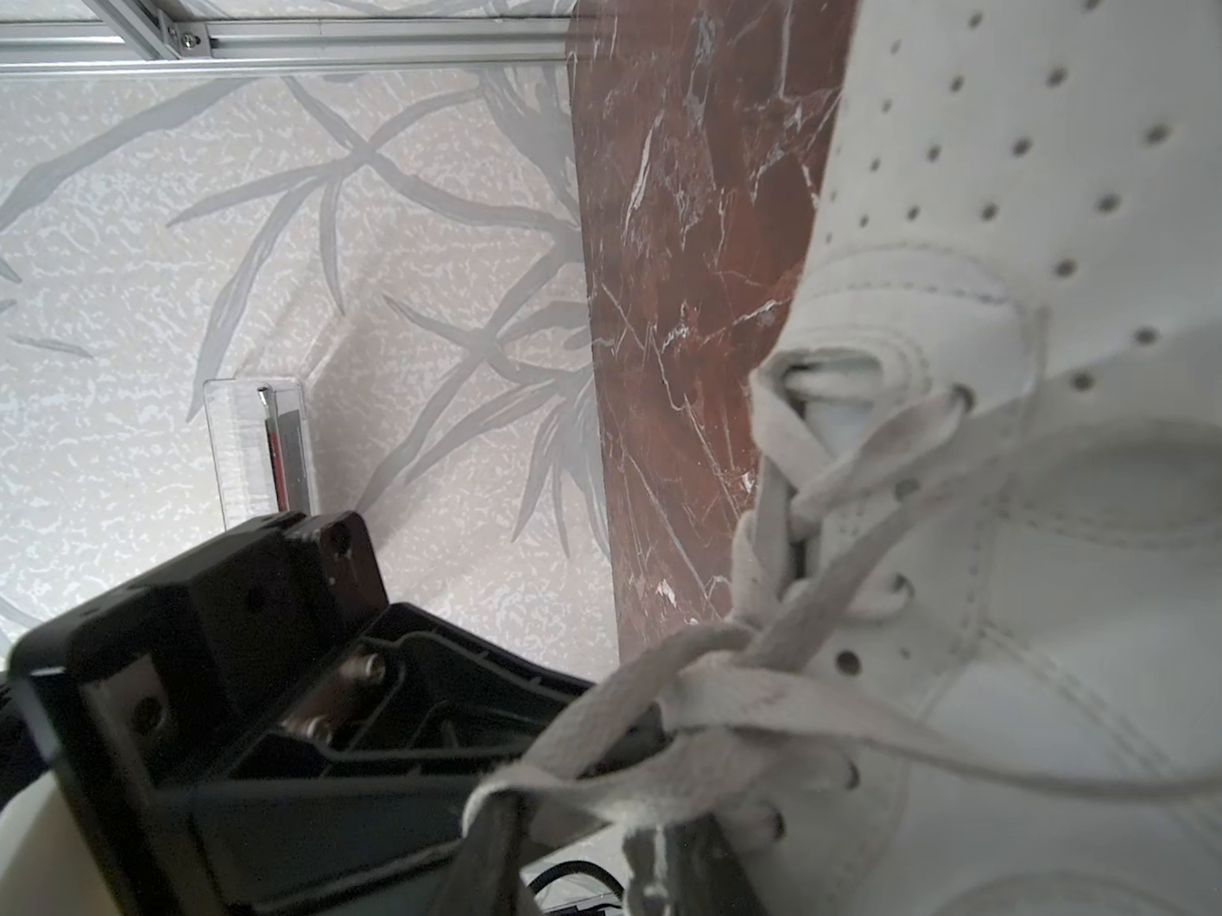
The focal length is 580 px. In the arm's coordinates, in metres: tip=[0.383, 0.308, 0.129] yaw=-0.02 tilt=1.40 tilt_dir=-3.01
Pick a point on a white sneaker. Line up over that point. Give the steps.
White sneaker: pixel (1087, 374)
Going straight down, the gripper lands at: (579, 811)
Offset right in the image ~ -0.002 m
Offset up in the image ~ 0.066 m
Image right, in the arm's axes = (cos(yaw), sin(yaw)) = (cos(-0.02), sin(-0.02)) = (1.000, -0.020)
Image up, in the arm's axes = (-sin(yaw), cos(yaw)) = (0.020, 1.000)
Move = offset right * image right + offset up * image up = -0.002 * (1.000, -0.020) + 0.066 * (0.020, 1.000) = (-0.001, 0.066) m
New position = tip + move = (0.383, 0.308) + (-0.001, 0.066) = (0.382, 0.374) m
Distance to move = sqrt((-0.001)**2 + 0.066**2) = 0.066 m
Lined up to begin with (within 0.02 m)? 0.066 >= 0.02, so no
